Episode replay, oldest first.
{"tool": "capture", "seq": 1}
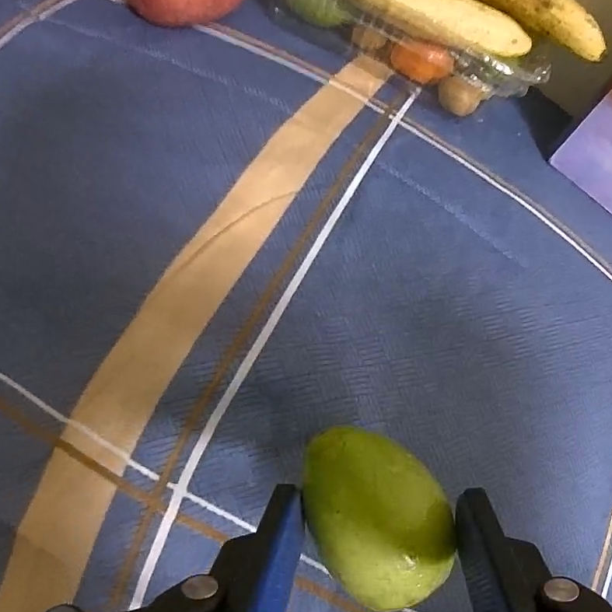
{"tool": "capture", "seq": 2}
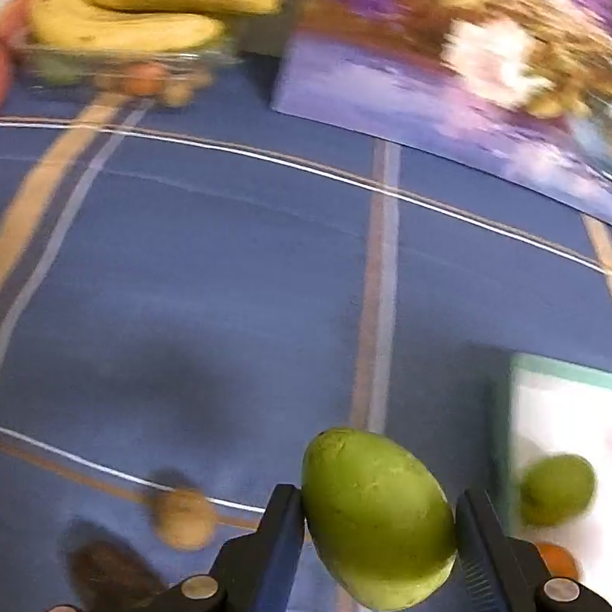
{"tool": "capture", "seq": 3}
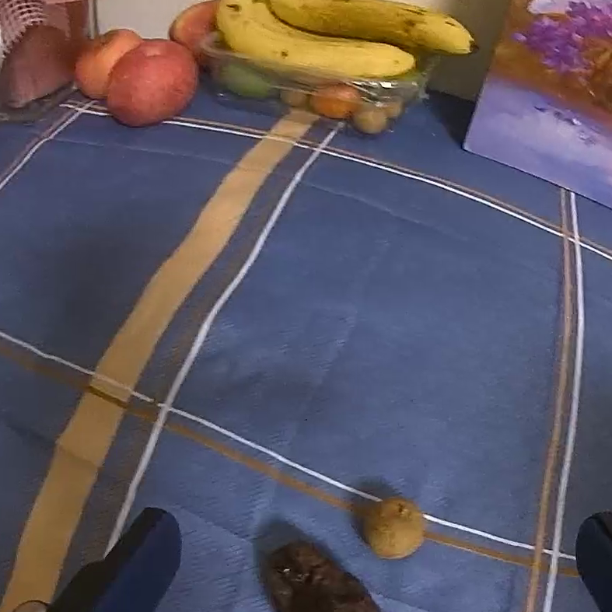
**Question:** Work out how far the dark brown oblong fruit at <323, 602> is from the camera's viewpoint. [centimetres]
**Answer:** The dark brown oblong fruit at <323, 602> is at a depth of 16.2 cm.

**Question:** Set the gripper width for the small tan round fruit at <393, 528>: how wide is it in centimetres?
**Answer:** The small tan round fruit at <393, 528> has a width of 2.5 cm.

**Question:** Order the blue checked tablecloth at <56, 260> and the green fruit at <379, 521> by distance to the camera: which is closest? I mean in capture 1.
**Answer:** Of the blue checked tablecloth at <56, 260> and the green fruit at <379, 521>, the shallower in depth is the green fruit.

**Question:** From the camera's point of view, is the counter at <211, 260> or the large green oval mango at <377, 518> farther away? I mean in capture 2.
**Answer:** Given the large green oval mango at <377, 518> and the counter at <211, 260>, the farther one from the lens is the counter.

